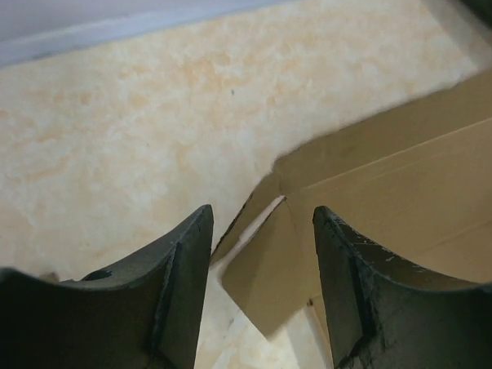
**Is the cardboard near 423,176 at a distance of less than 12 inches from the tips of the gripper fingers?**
Yes

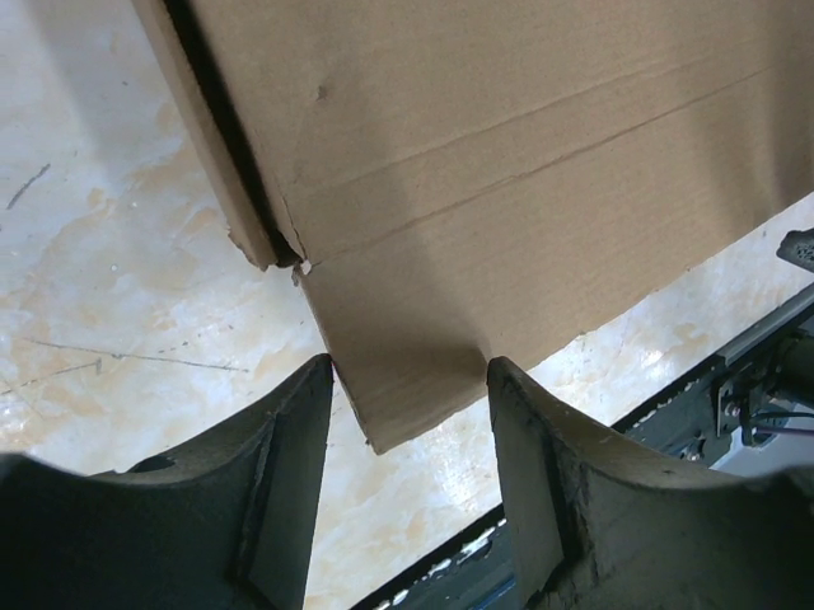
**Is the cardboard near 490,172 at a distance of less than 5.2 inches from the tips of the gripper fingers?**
Yes

